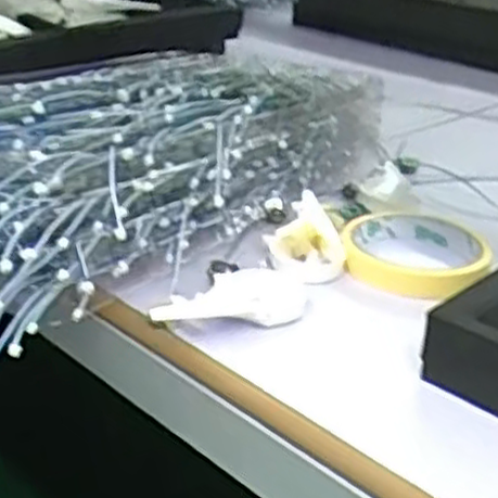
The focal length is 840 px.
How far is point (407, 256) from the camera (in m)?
0.501
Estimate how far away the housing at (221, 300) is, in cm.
43.4
